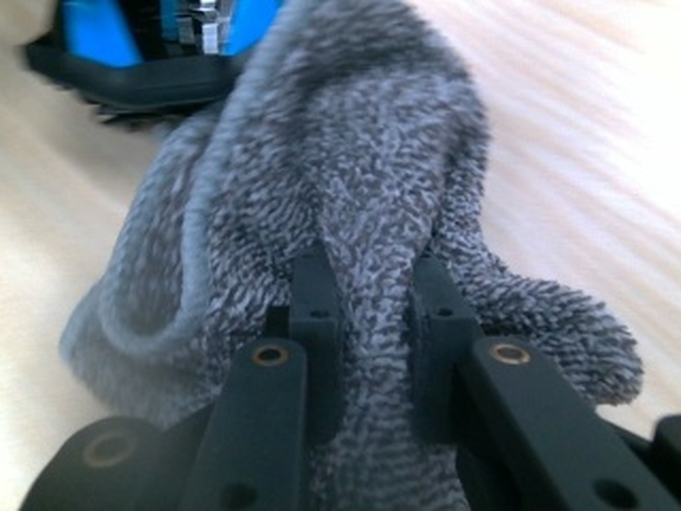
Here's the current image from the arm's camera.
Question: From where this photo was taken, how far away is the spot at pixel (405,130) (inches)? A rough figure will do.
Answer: Its depth is about 4 inches.

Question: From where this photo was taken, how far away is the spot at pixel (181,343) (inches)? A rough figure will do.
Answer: Its depth is about 3 inches.

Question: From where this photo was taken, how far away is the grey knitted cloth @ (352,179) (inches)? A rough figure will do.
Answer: Its depth is about 4 inches.

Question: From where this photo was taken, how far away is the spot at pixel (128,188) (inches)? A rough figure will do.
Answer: Its depth is about 5 inches.

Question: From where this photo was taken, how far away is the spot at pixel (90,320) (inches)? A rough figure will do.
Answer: Its depth is about 4 inches.

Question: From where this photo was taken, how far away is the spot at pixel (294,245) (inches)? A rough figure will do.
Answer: Its depth is about 4 inches.

